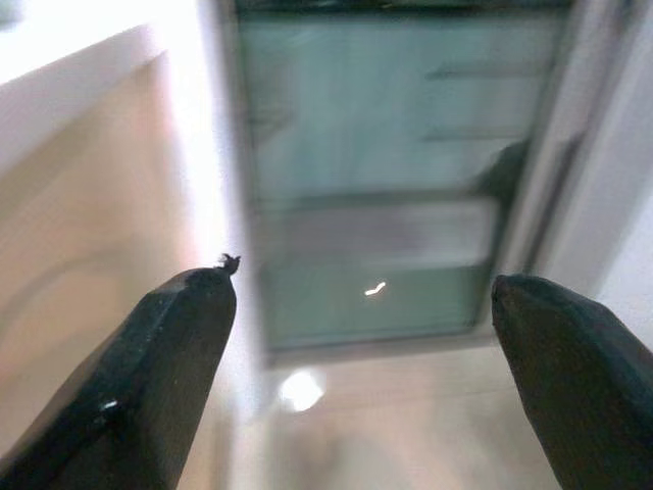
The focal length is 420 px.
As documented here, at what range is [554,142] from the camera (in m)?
0.770

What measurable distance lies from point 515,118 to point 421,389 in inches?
22.49

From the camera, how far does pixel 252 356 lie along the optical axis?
0.861 metres

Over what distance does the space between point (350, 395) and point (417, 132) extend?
0.551 meters

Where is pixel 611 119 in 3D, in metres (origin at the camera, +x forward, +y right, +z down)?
(0.733, 0.500, -0.221)

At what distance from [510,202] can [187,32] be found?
2.310ft

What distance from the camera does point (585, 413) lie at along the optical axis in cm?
6.8

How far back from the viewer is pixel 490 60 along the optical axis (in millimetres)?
741

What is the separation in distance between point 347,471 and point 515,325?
2.690ft

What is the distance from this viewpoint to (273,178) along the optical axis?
2.693ft

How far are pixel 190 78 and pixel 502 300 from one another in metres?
0.468

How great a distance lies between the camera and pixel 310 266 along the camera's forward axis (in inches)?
37.72

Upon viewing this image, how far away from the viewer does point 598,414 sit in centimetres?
6.5

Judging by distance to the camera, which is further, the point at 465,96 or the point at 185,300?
the point at 465,96

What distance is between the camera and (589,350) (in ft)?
0.223

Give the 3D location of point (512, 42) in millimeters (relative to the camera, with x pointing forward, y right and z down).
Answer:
(724, 321, -354)

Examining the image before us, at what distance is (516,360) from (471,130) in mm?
776

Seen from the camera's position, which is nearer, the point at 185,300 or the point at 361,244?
the point at 185,300

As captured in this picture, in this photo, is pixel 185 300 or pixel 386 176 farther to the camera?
pixel 386 176

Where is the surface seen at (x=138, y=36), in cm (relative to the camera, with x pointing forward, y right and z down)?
(39.8, -18.3, -20.0)

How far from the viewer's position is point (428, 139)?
0.802 m
